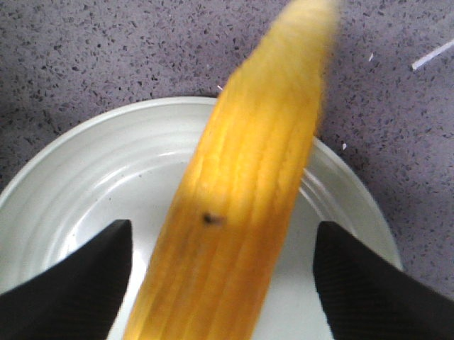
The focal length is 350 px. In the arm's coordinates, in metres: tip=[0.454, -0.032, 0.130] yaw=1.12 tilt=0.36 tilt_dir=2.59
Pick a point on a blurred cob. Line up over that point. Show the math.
Blurred cob: at (248, 198)
Going straight down, the gripper lands at: (225, 236)
Gap right in the picture ≈ 0.009 m
Gap up in the picture ≈ 0.014 m
Picture right, in the arm's axes = (cos(yaw), sin(yaw)) = (cos(1.12), sin(1.12)) = (0.436, 0.900)
Picture up, in the arm's axes = (-sin(yaw), cos(yaw)) = (-0.900, 0.436)
Move = gap right × picture right + gap up × picture up = 0.009 × (0.436, 0.900) + 0.014 × (-0.900, 0.436) = (-0.009, 0.014) m
Goal = tip + move = (0.454, -0.032) + (-0.009, 0.014) = (0.445, -0.018) m
Distance to move = √((-0.009)² + 0.014²) = 0.017 m
Lined up already (within 0.02 m)? 0.017 < 0.02, so yes
